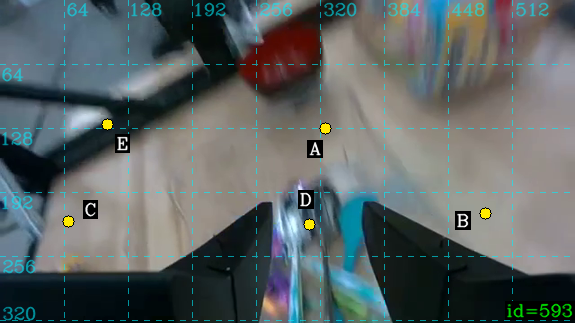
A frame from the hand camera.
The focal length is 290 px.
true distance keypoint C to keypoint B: 52.9 cm
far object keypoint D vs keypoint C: Keypoint C
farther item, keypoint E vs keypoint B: Keypoint E
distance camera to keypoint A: 36.1 cm
